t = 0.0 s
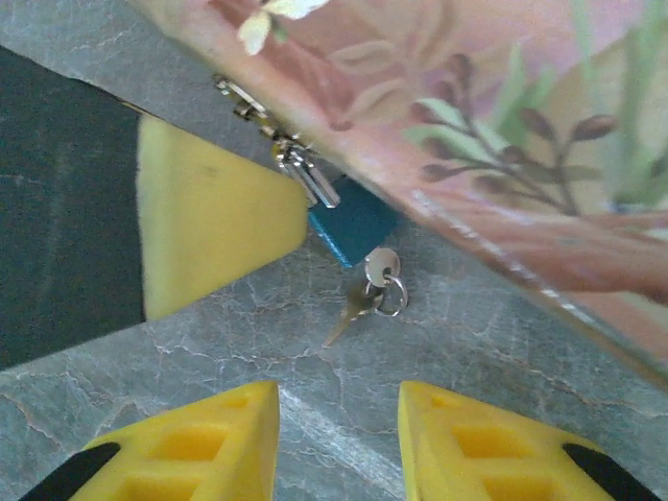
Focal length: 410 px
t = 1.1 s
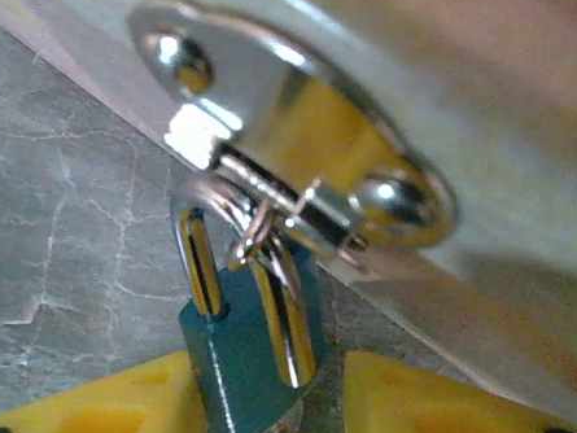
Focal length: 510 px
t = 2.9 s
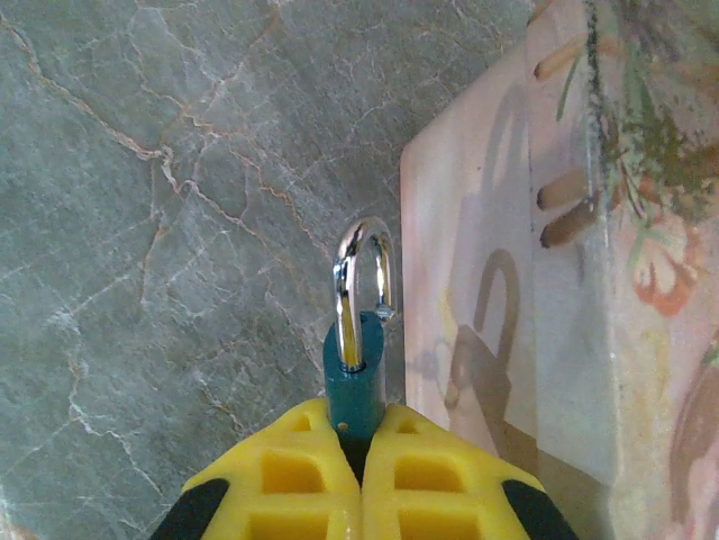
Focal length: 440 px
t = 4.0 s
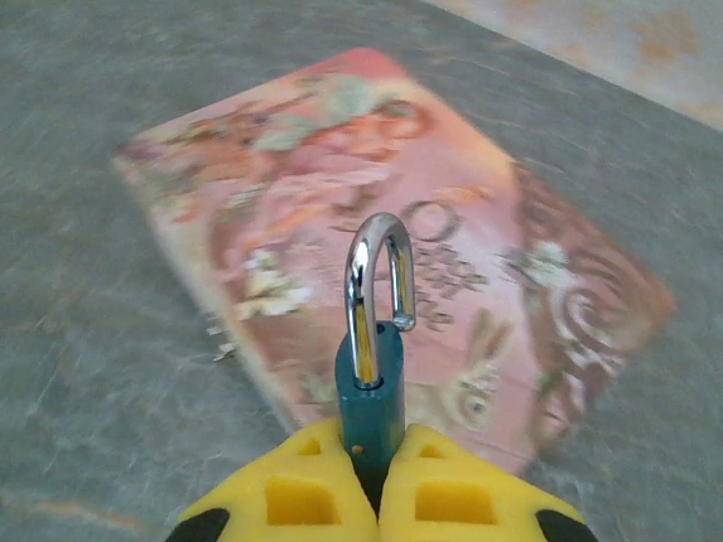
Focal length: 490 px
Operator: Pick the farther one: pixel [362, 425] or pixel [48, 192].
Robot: pixel [48, 192]
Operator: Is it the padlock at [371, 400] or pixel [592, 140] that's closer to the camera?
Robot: the padlock at [371, 400]
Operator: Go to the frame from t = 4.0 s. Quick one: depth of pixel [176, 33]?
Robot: 45.2 cm
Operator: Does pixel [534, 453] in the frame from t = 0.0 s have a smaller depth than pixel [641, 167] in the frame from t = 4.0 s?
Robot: yes
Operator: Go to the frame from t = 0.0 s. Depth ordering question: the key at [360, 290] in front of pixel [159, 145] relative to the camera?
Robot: no
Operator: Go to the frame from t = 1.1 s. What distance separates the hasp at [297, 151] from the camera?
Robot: 5.0 cm
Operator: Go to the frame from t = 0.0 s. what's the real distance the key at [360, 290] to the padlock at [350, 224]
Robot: 3.2 cm
